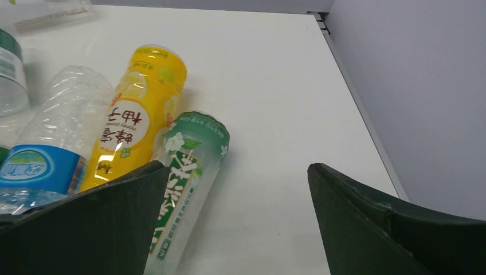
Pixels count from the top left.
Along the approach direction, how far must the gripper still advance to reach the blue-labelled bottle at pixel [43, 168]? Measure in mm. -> 25 mm or so.
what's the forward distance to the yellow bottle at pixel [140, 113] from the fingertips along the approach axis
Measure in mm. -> I'd say 88 mm.
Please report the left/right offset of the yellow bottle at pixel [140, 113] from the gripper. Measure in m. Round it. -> 0.09 m to the left, roughly.
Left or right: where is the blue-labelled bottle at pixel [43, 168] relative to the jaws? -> Should be left.
